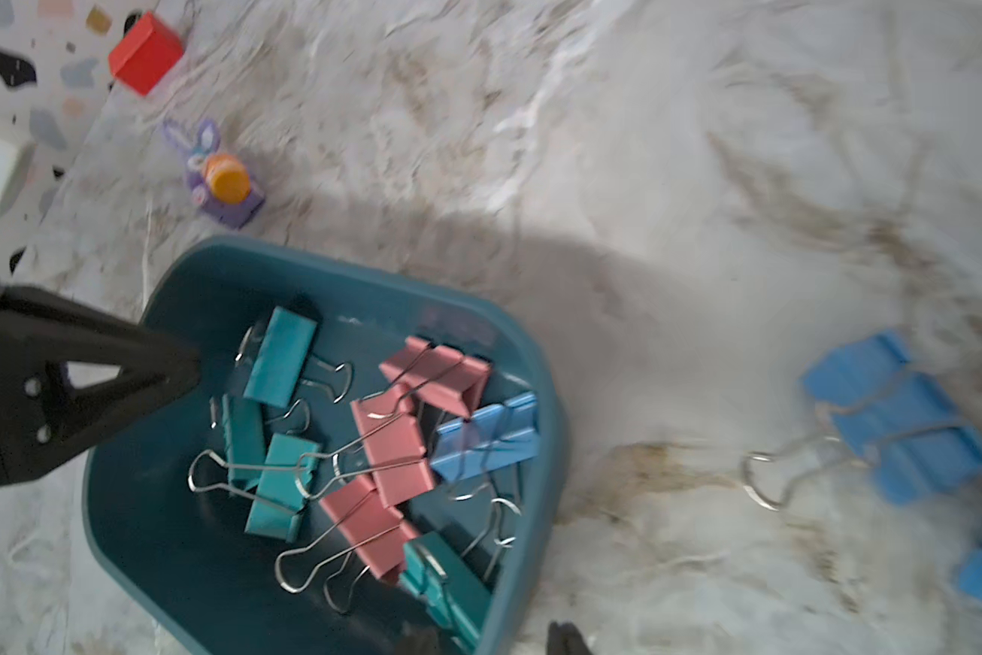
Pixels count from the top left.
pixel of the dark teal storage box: (217, 602)
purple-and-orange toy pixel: (220, 180)
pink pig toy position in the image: No pink pig toy in this image.
